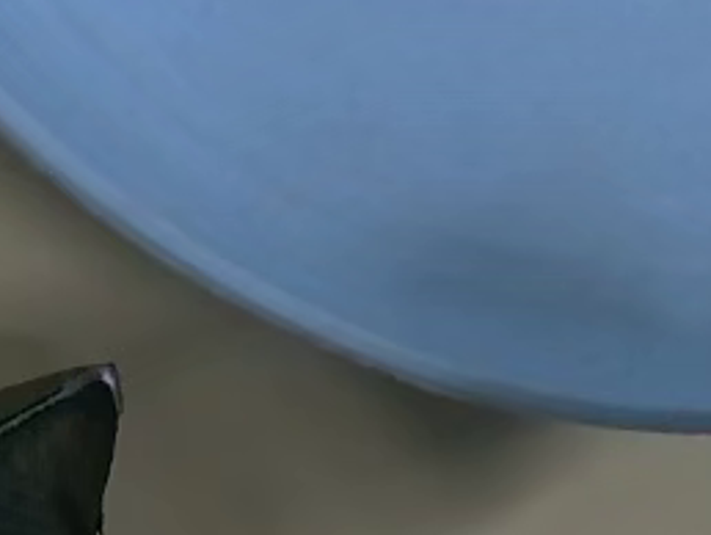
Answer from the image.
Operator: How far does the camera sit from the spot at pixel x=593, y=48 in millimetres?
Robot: 124 mm
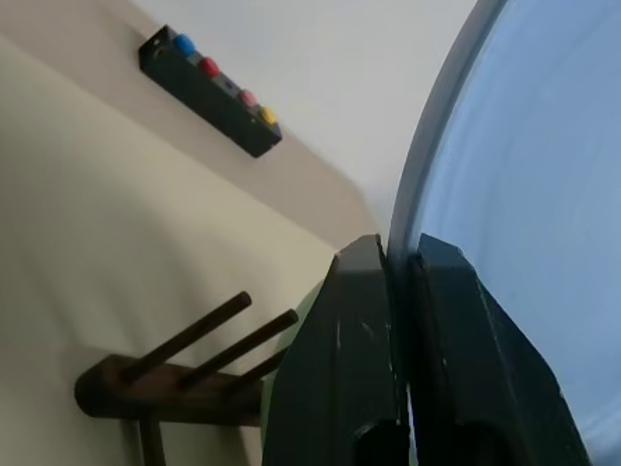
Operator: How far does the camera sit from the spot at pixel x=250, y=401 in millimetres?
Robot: 320 mm
